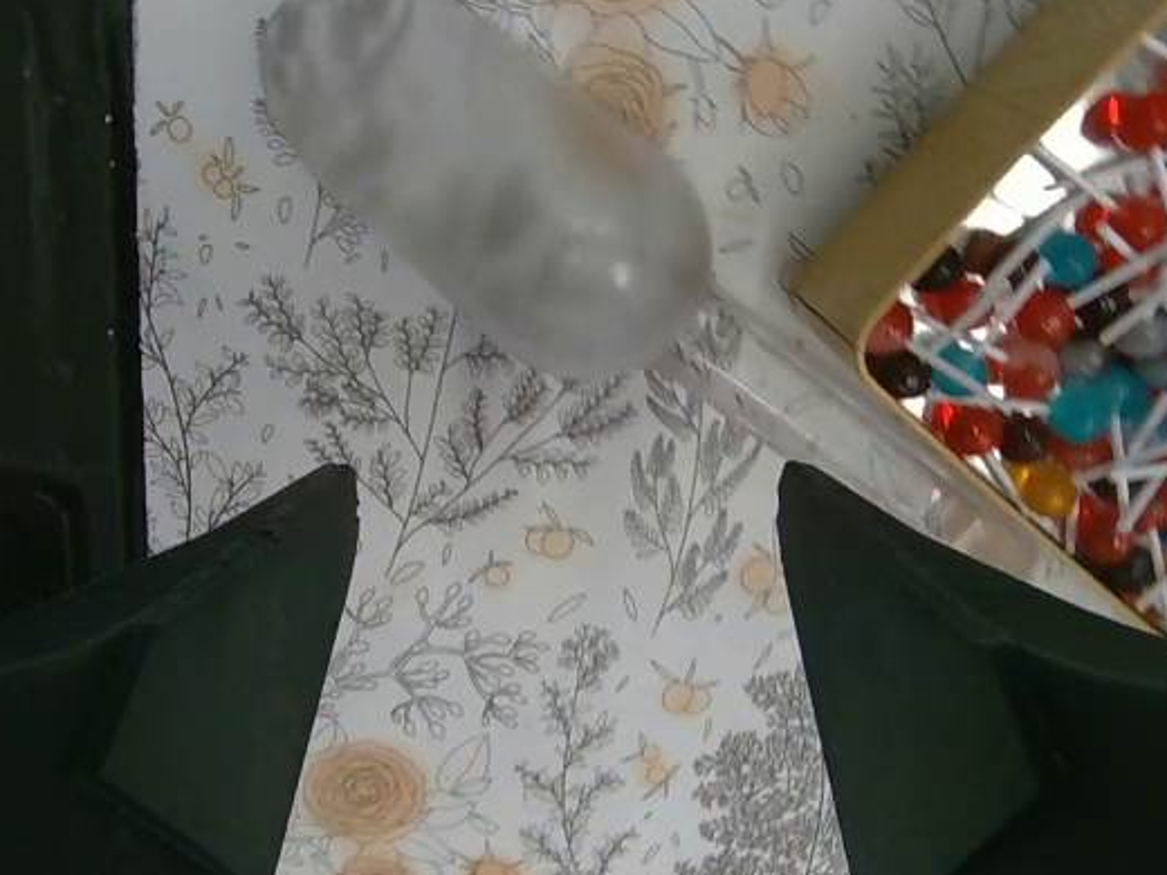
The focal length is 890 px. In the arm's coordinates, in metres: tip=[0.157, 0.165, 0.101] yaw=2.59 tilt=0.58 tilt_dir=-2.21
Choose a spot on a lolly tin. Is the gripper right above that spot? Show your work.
Lolly tin: pixel (959, 227)
Spot straight below the gripper: (549, 340)
Offset right in the image: about 0.081 m
Offset up in the image: about 0.037 m
Image right, in the arm's axes = (cos(yaw), sin(yaw)) = (cos(2.59), sin(2.59)) = (-0.852, 0.524)
Image up, in the arm's axes = (-sin(yaw), cos(yaw)) = (-0.524, -0.852)
Move = offset right * image right + offset up * image up = 0.081 * (-0.852, 0.524) + 0.037 * (-0.524, -0.852) = (-0.088, 0.011) m
Target = tip + move = (0.157, 0.165) + (-0.088, 0.011) = (0.069, 0.176) m
Distance to move = sqrt((-0.088)^2 + 0.011^2) = 0.089 m
Lined up (within 0.02 m)? 0.089 >= 0.02, so no
